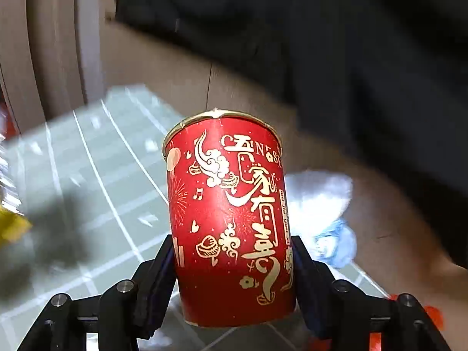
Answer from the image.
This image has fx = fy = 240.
Is the red paper cup's width under 2.9 cm? no
Camera distance of the red paper cup (cm)? roughly 8.4 cm
